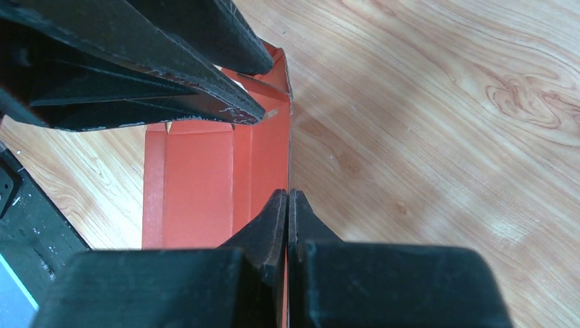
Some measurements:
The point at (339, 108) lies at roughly 22.4 cm from the camera.
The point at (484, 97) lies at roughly 19.0 cm from the camera.
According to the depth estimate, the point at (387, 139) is 21.3 cm from the camera.
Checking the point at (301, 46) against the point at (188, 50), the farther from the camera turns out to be the point at (301, 46).
